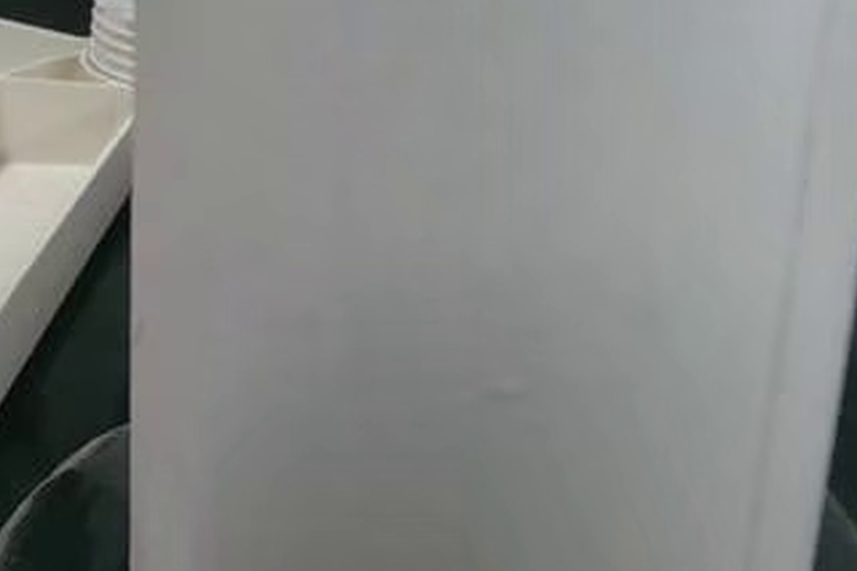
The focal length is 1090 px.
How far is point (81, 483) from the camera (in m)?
0.073
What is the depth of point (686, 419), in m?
0.055
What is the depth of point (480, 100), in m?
0.052
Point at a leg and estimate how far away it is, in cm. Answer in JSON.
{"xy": [502, 379], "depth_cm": 5.4}
